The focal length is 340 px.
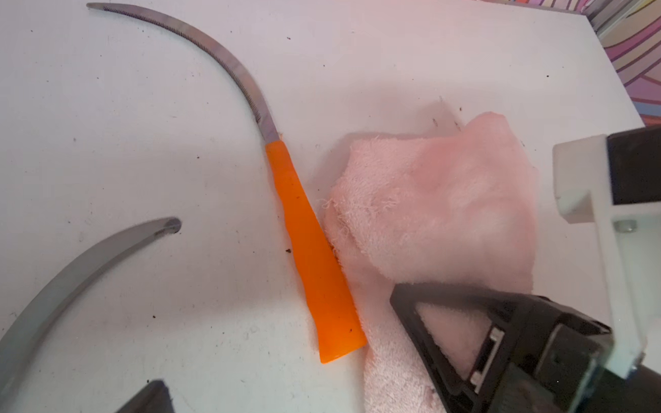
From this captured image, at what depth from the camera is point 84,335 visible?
0.187 meters

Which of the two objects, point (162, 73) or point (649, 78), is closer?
point (162, 73)

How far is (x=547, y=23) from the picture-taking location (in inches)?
16.77

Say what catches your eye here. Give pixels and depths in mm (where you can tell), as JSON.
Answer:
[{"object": "orange sickle", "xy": [314, 267], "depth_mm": 226}, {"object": "pink rag", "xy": [431, 203]}, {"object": "table", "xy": [2, 92], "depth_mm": 219}]

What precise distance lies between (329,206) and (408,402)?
0.122m

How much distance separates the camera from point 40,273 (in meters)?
0.191

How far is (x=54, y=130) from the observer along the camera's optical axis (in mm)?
220

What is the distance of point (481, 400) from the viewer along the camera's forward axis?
141 mm

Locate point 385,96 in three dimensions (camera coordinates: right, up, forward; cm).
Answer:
(5.0, 9.3, 30.9)

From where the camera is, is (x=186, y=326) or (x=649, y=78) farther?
(x=649, y=78)

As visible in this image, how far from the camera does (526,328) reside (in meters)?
0.139

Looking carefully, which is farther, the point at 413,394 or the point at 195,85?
the point at 195,85

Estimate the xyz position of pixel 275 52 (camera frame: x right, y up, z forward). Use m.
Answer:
(-0.046, 0.122, 0.291)

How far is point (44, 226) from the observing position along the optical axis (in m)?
0.200

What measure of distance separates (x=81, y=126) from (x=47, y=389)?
147 millimetres

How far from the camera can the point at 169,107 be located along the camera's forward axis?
247mm

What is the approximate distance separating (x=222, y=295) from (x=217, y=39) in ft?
0.633

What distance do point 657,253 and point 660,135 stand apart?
0.145 ft
